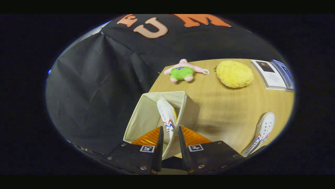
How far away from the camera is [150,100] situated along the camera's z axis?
14.59 inches

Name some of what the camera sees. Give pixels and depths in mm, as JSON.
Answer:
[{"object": "storage box", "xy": [141, 115], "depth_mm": 342}, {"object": "table", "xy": [230, 110], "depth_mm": 267}]

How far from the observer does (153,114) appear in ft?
1.28

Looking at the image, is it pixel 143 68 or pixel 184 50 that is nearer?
pixel 184 50

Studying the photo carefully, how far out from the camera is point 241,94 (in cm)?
26.7

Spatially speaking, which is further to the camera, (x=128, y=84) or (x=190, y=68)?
(x=128, y=84)

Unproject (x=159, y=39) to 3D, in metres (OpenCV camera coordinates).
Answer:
(-0.087, -0.549, 0.542)

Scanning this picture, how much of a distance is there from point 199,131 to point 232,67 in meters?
0.30

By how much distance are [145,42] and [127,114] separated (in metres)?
0.88

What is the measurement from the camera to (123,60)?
708 millimetres

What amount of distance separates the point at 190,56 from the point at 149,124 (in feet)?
2.14

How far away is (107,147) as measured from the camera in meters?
0.61

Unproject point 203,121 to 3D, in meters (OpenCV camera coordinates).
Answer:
(0.129, 0.104, 0.306)

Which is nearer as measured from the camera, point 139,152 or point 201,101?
point 139,152

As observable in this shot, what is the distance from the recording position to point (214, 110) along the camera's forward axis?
1.002 ft

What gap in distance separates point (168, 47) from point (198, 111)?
0.63 m

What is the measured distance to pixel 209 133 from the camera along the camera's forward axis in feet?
0.87

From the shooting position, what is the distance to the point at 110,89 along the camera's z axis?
69.2 cm
